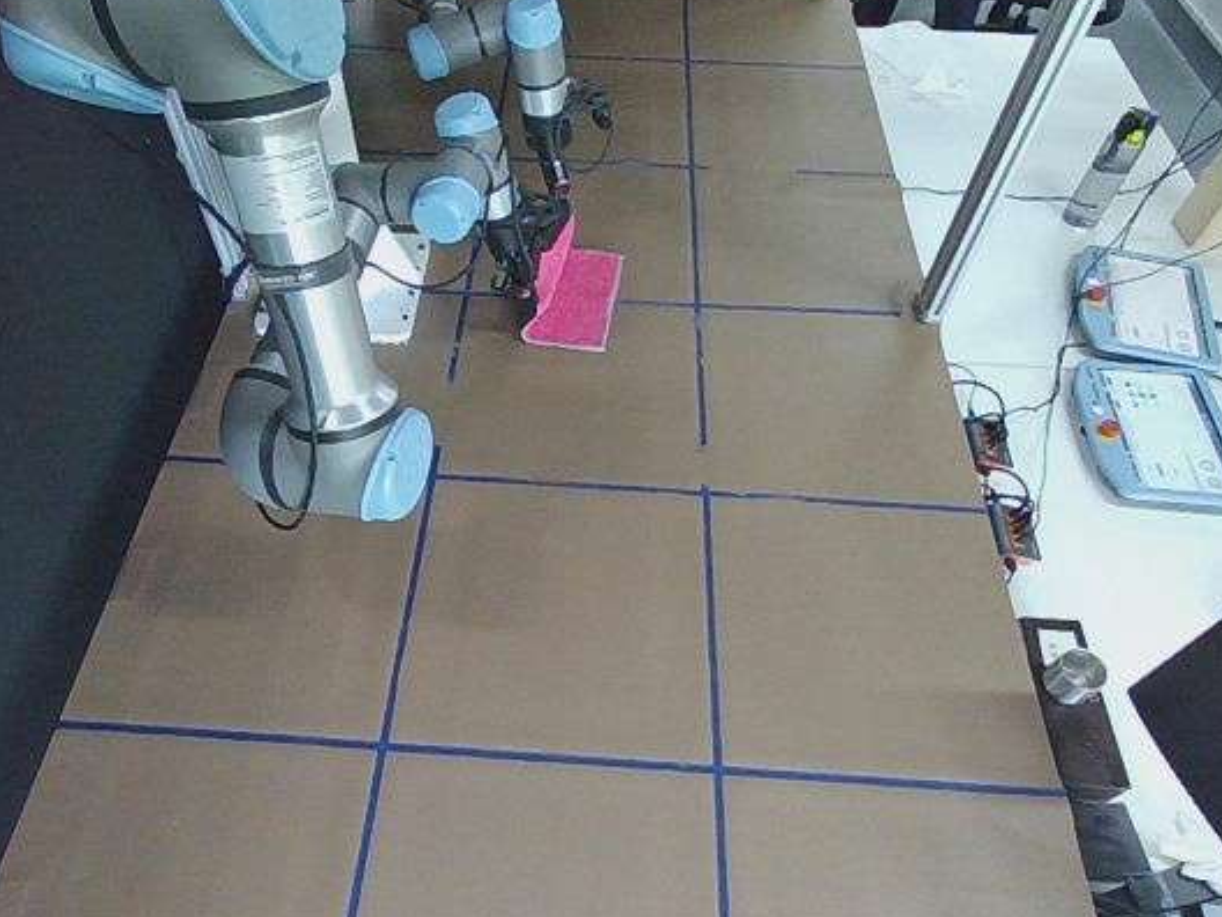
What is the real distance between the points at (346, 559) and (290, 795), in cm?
32.2
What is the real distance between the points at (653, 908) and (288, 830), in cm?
41.9
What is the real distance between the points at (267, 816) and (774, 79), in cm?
179.3
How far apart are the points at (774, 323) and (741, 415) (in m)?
0.224
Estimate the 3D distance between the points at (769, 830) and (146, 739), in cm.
74.5
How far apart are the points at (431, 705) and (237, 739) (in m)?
0.236
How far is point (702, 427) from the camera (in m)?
1.316
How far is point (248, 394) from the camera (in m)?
0.919
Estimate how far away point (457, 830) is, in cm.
97.4
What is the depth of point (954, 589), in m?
1.151
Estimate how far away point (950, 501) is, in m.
1.233
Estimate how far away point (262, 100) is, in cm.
63.1
